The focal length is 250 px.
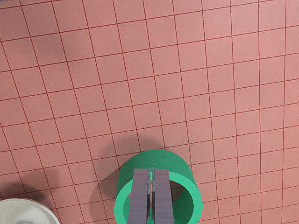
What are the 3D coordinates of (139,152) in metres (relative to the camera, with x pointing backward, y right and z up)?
(-0.299, -0.012, -0.047)

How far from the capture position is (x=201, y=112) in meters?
0.288

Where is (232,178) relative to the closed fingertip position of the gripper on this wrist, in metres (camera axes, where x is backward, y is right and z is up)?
(-0.161, 0.104, -0.041)

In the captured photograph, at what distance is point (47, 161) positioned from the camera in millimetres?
297

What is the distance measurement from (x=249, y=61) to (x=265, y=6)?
0.185ft

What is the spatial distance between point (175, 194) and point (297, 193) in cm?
16.4

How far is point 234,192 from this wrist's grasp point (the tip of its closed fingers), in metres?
0.210

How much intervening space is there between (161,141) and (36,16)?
0.606 feet

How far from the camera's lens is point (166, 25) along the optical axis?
0.257 meters

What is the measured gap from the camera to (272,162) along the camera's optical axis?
31.4 cm

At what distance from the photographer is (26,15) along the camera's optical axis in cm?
24.7

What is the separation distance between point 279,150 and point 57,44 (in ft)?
0.936

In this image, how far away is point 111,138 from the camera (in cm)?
29.2

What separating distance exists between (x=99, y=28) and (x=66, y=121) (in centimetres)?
10.8

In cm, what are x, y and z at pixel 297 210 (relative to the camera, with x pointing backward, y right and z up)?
(-34.0, 20.3, -13.5)

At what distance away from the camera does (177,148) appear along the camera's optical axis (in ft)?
0.987

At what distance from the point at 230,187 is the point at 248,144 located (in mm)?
63

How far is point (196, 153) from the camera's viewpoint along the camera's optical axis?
304 mm

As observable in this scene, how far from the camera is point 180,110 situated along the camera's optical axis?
28.6 cm

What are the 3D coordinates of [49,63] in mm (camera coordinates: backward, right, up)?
(-262, -103, 50)
